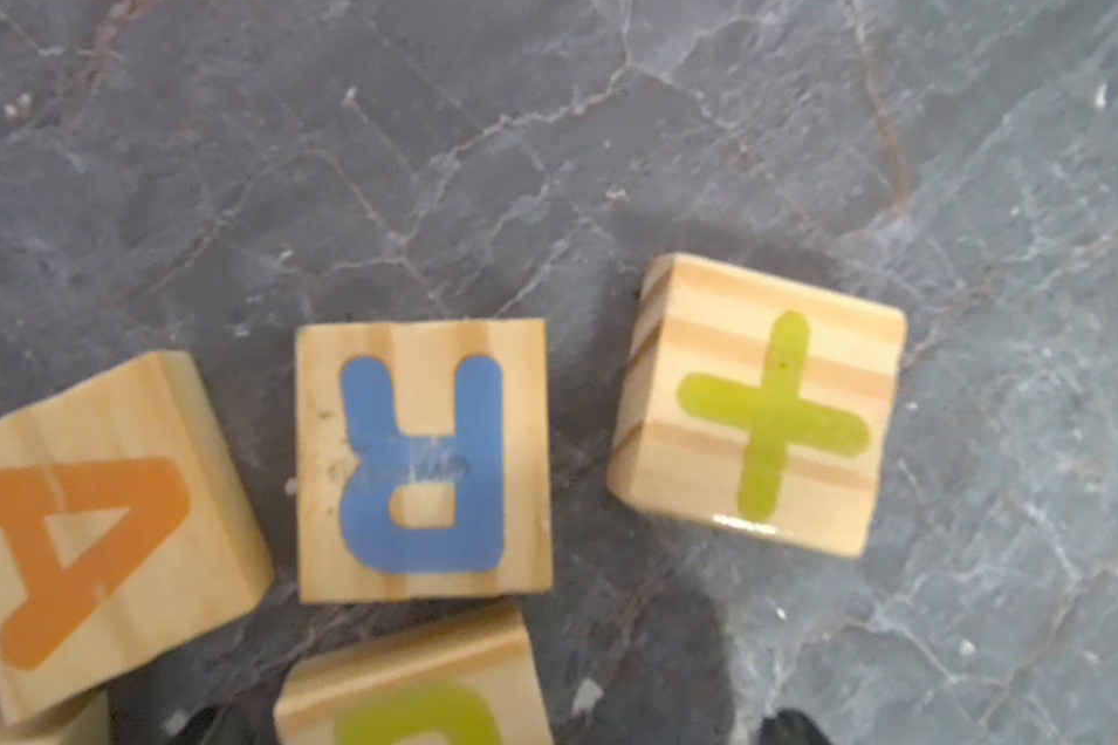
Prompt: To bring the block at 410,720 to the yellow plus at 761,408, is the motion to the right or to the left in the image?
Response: right

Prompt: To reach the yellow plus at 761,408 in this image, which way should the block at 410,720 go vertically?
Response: up

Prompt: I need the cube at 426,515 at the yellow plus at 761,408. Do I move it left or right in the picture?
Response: right

